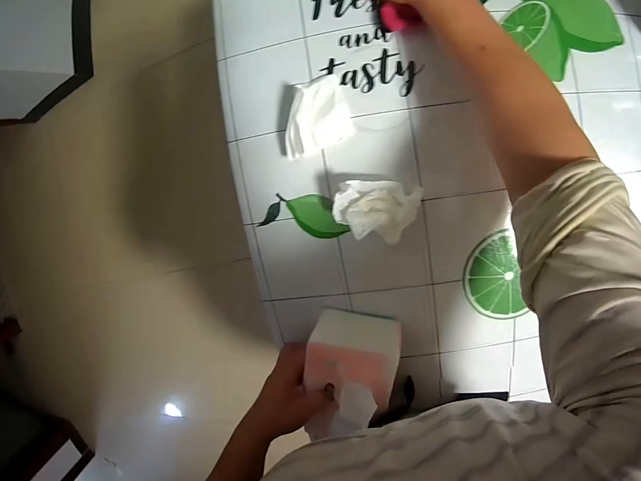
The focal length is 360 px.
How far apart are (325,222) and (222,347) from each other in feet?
5.544

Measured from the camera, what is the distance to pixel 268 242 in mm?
425

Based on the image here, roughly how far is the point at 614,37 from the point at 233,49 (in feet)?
1.503

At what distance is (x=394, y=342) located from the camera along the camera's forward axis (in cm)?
36.9

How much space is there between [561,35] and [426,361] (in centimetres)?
43.2

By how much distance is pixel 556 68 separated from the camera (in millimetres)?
295

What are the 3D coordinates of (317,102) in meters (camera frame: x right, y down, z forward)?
(-0.006, -0.143, 0.355)

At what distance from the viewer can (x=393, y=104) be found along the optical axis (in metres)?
0.351

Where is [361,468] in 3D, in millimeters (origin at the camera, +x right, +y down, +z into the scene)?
(25, 178, 239)

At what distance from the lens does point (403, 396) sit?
1.472 ft

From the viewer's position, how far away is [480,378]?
1.388ft

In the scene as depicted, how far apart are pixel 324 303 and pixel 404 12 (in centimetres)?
34.0

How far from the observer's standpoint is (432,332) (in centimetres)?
42.1

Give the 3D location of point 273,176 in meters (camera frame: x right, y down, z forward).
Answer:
(-0.054, -0.072, 0.403)

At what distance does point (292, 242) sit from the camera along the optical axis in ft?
1.372

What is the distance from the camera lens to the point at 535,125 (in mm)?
212

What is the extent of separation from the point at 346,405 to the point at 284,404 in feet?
0.226
